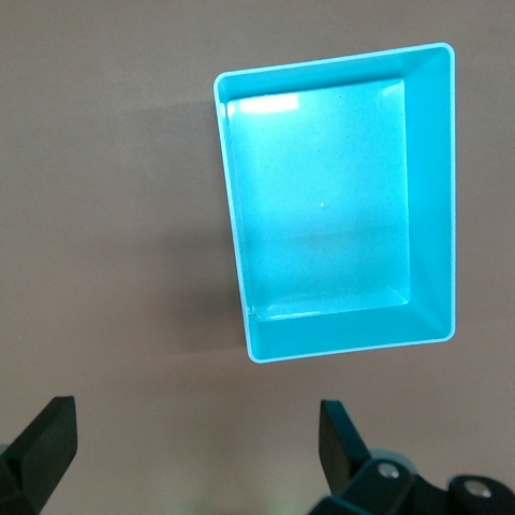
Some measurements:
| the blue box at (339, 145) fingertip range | 434 mm. |
